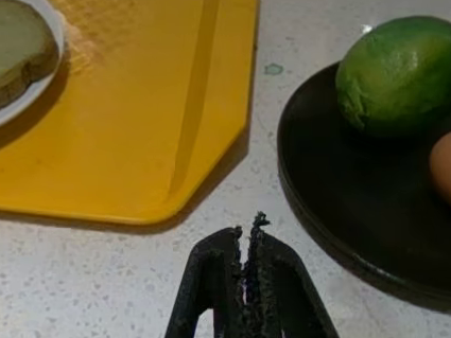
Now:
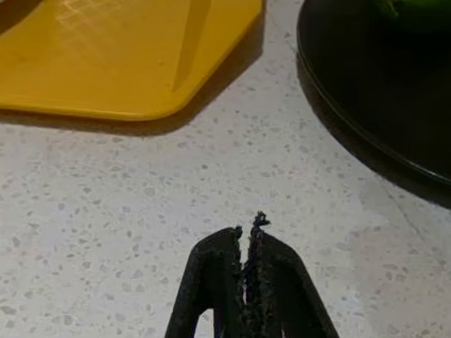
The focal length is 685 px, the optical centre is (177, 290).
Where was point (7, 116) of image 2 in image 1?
[28, 217]
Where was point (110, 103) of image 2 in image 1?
[116, 205]
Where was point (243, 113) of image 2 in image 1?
[230, 212]
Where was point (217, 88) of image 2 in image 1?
[208, 188]
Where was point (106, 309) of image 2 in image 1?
out of view
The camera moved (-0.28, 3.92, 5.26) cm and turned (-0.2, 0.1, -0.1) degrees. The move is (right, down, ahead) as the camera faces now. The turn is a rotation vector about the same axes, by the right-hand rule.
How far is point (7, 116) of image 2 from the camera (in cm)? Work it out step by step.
Same point in image 1: (28, 217)
Lens distortion: small
Corrected for the turn = (28, 217) rotated by (0.2, -0.1, 0.1) degrees = (27, 214)
Disparity in y = 214 − 116 = 98 px
Pixels from centre = 214 − 290 = -76 px
Depth = (focal length × move down − pixels from centre × move ahead) ÷ disparity = (685 × 3.92 − (-76) × 5.26) ÷ 98 = (2685.2 − (-399.76)) ÷ 98 = 3084.96 ÷ 98 = 31.5 cm
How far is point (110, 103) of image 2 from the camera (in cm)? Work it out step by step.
Same point in image 1: (116, 205)
Lens distortion: small
Corrected for the turn = (116, 205) rotated by (0.2, -0.1, 0.1) degrees = (115, 202)
Disparity in y = 202 − 103 = 99 px
Pixels from centre = 202 − 290 = -88 px
Depth = (focal length × move down − pixels from centre × move ahead) ÷ disparity = (685 × 3.92 − (-88) × 5.26) ÷ 99 = (2685.2 − (-462.88)) ÷ 99 = 3148.08 ÷ 99 = 31.8 cm
